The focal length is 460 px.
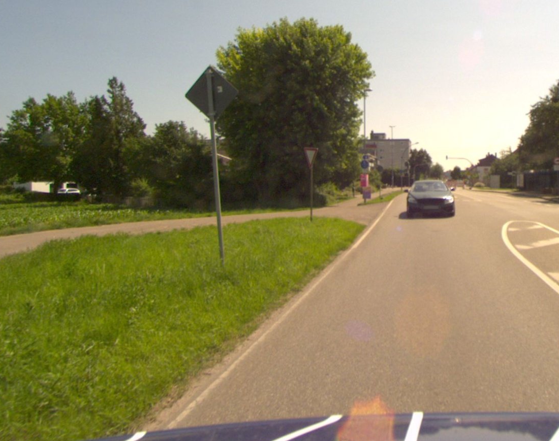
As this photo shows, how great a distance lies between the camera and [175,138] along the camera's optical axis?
45113mm

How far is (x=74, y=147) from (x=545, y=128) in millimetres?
58442

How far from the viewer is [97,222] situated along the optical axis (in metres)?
23.2

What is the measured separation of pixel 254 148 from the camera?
35769 mm

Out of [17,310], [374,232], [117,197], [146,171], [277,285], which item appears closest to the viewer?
[277,285]

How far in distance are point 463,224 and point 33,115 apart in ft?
210

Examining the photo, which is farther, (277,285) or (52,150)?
(52,150)

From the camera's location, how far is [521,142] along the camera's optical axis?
55830mm

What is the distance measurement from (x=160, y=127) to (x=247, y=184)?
11.9 metres

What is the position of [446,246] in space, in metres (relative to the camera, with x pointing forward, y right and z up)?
(10.59, 3.99, -0.67)

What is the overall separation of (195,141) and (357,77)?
47.4ft

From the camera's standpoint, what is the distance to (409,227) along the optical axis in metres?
14.9

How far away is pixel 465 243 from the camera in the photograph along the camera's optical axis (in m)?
10.7

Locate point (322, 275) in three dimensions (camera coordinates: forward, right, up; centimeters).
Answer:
(815, 80, -95)

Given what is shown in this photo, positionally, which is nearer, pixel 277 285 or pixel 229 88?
pixel 277 285

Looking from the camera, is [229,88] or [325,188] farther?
[325,188]

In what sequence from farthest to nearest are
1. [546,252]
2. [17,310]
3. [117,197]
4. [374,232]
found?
[117,197] > [374,232] > [546,252] > [17,310]

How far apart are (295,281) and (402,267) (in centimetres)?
225

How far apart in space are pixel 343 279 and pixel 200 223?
49.2 feet

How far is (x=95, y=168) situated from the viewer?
54.7m

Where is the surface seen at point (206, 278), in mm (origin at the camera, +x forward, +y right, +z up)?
(6735, -843, -744)

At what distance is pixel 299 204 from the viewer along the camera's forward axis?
33.3m

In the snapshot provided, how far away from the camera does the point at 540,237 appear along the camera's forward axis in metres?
11.3
